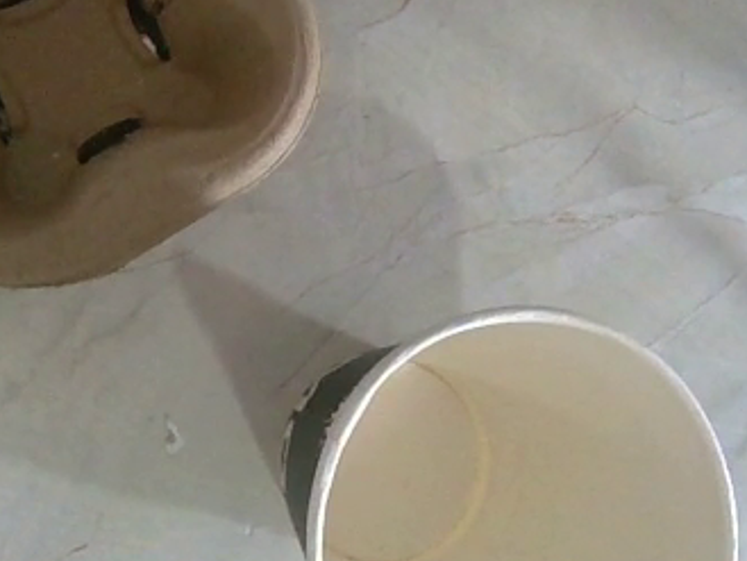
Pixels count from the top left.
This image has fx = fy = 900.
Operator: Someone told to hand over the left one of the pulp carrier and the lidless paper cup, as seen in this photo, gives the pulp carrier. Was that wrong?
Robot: No.
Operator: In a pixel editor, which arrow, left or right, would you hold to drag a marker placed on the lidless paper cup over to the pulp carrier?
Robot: Left.
